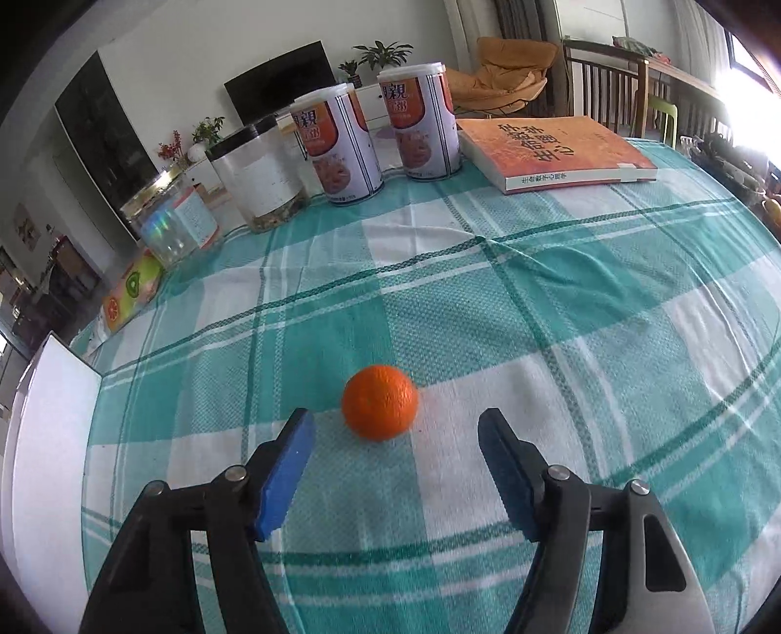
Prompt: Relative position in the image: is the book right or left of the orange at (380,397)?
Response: Right

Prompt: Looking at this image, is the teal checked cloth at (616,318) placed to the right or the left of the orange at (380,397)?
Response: Right

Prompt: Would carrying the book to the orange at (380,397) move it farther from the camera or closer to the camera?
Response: Closer

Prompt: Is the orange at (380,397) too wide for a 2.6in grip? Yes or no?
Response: No

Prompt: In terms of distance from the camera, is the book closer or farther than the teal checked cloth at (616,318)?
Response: Farther

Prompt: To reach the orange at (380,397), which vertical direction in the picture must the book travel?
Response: Down

